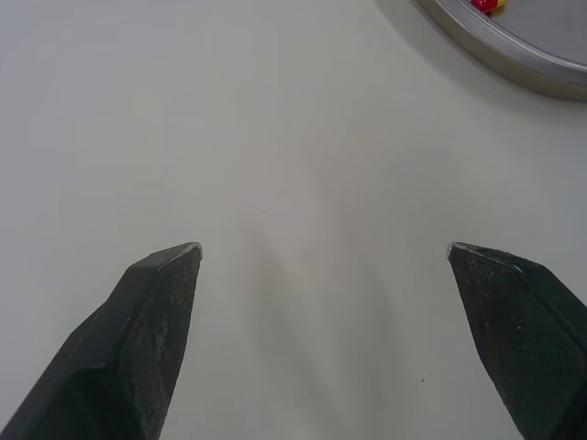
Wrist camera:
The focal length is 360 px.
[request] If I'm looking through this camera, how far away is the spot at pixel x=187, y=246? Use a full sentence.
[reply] From the look of it, the spot at pixel x=187, y=246 is 9.4 cm from the camera.
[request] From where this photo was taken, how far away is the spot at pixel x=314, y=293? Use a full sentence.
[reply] The spot at pixel x=314, y=293 has a depth from the camera of 15.0 cm.
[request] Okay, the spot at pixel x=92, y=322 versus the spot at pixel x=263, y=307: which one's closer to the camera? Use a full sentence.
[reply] Between the spot at pixel x=92, y=322 and the spot at pixel x=263, y=307, the one that comes first in depth is the spot at pixel x=92, y=322.
